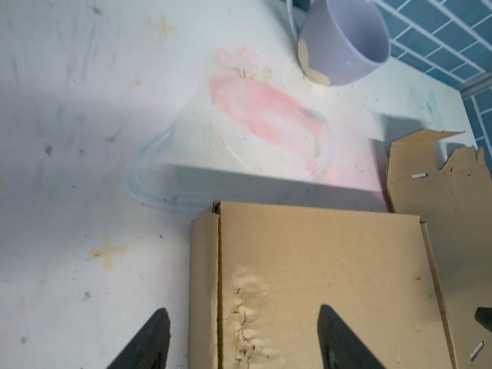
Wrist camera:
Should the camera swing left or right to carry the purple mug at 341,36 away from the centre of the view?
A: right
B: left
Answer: B
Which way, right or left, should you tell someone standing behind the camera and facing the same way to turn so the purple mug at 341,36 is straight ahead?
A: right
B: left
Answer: A
